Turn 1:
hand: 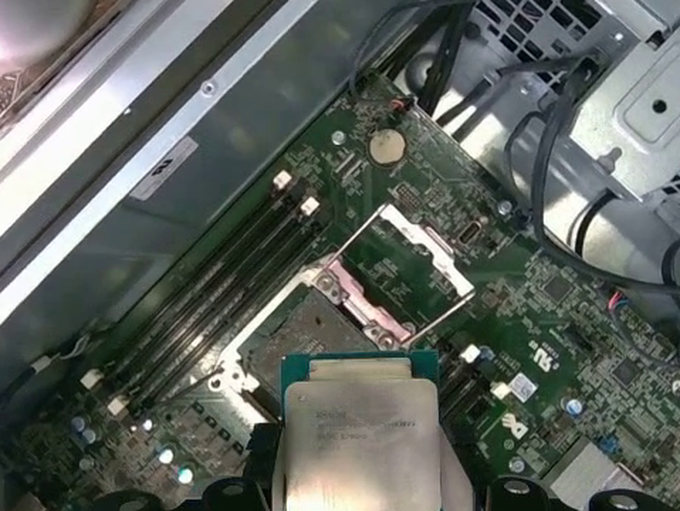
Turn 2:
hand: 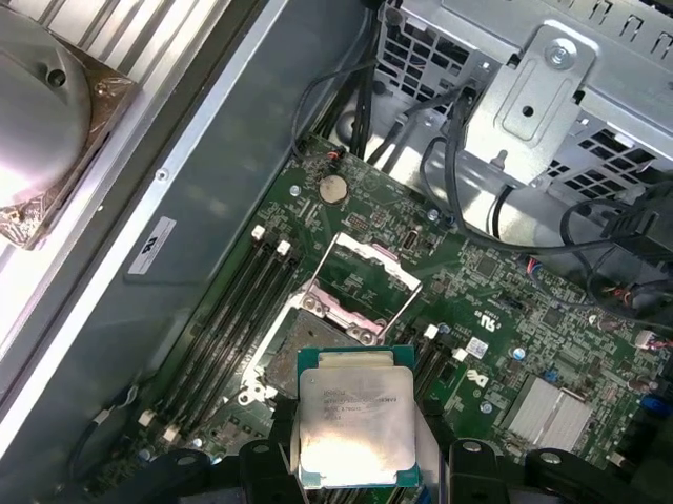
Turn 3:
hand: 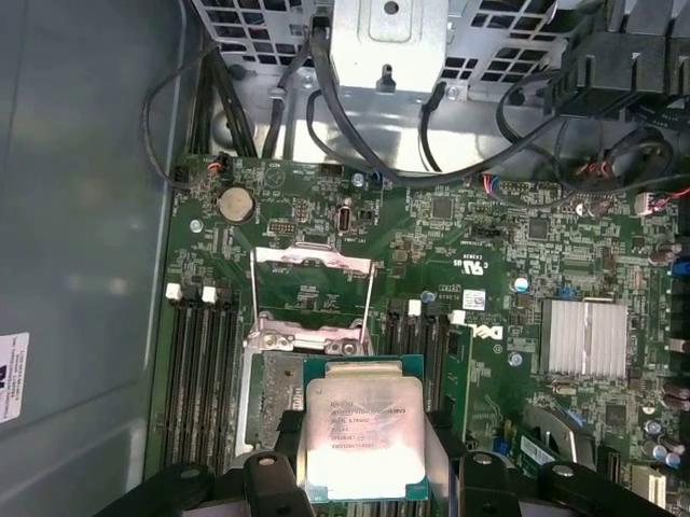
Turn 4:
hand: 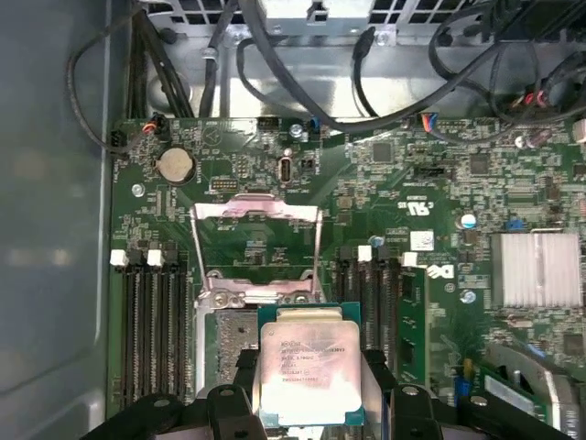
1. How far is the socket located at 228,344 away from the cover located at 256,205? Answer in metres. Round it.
Around 0.08 meters.
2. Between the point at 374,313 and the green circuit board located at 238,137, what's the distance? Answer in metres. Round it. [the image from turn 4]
Around 0.13 meters.
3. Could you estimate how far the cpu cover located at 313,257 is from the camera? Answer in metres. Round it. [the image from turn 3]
Around 0.25 meters.
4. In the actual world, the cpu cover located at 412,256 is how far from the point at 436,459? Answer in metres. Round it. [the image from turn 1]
Around 0.17 meters.
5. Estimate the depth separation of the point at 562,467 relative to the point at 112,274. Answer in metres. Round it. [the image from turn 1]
Around 0.05 meters.
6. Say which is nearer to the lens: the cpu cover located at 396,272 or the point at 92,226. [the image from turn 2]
The point at 92,226.
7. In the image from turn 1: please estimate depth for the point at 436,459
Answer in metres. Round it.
Around 0.15 meters.
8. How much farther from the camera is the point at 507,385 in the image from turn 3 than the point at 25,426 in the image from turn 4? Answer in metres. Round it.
0.10 meters.
